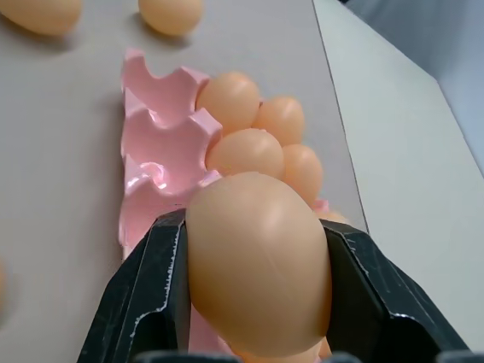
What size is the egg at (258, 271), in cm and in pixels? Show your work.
Physical span ≈ 4.6 cm
Endpoints: (255, 173), (262, 356)
Span in the image = √((262 - 255)² + (356 - 173)²) = 183 px
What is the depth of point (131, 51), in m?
0.197
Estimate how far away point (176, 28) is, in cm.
25.5
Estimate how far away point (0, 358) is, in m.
0.122
